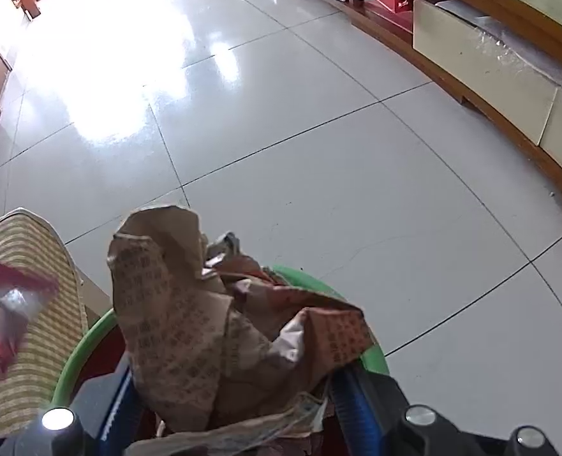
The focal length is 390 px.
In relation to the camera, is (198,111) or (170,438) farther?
(198,111)

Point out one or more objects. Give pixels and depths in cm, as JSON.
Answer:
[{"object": "crumpled brown paper wad", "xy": [230, 347], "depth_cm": 8.3}]

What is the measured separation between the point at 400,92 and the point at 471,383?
31.63 inches

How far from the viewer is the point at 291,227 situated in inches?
33.24

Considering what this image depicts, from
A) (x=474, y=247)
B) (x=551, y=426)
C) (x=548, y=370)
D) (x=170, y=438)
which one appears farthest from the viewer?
(x=474, y=247)

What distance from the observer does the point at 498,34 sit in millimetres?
724

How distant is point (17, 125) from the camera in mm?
1395

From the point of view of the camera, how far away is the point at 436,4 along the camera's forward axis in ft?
2.796

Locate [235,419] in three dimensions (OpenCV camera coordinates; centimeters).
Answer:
(-1.0, 4.5, 8.5)

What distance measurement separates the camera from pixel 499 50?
2.376 ft

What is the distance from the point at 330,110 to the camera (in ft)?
3.451

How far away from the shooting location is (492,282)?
2.275ft

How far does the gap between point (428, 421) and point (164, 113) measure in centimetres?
124.9

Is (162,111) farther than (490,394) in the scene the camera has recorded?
Yes

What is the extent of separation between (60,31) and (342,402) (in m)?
2.772

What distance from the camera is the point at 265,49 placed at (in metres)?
1.313

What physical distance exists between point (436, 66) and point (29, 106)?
1.661 meters

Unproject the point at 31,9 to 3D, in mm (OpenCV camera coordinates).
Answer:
(-2106, -1954, 2522)
